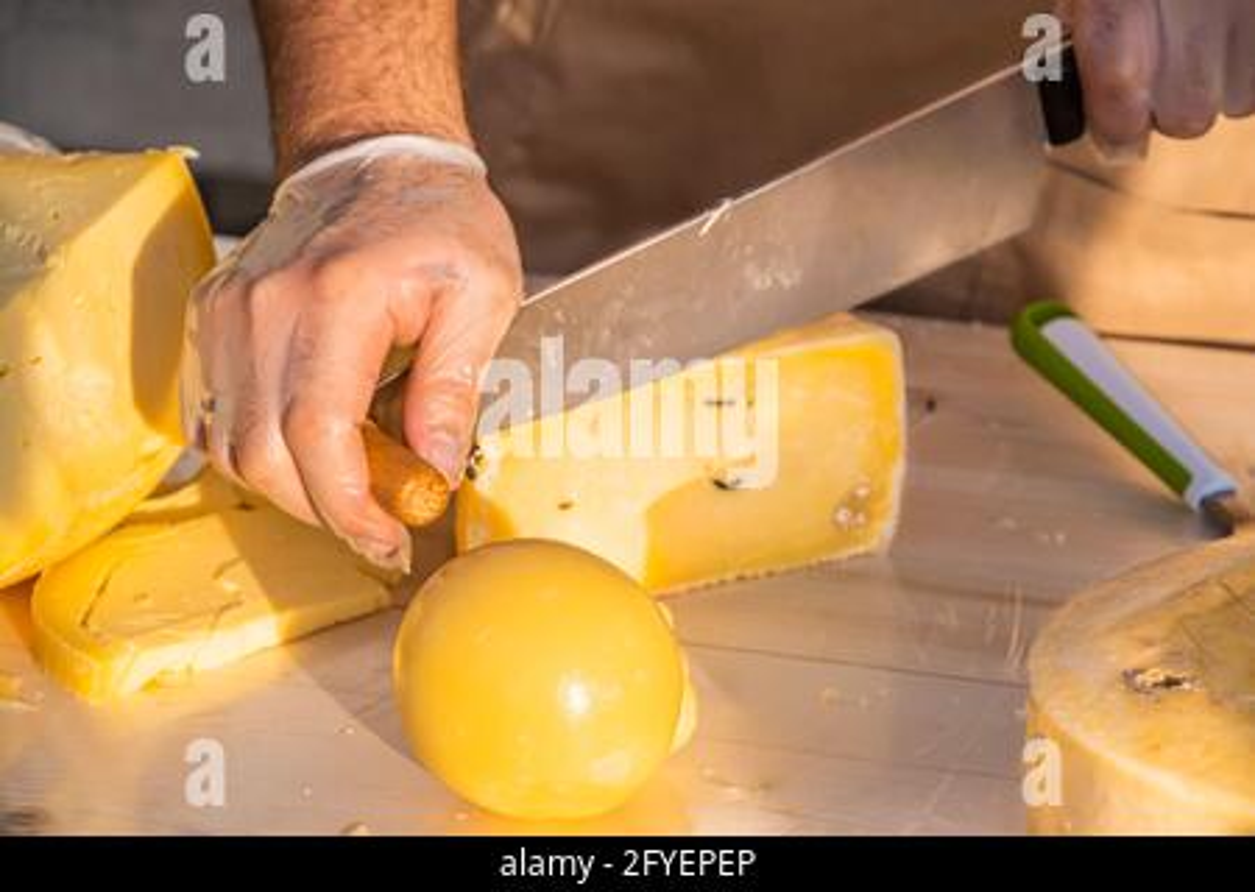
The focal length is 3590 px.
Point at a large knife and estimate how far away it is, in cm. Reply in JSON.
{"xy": [807, 238], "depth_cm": 126.0}
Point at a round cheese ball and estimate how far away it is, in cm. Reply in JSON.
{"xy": [539, 681], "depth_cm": 109.6}
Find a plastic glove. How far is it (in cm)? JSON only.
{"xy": [344, 327], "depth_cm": 114.8}
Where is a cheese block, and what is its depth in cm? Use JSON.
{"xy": [709, 461], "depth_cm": 127.9}
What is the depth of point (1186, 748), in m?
1.055
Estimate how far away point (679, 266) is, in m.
1.235
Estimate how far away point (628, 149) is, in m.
1.584
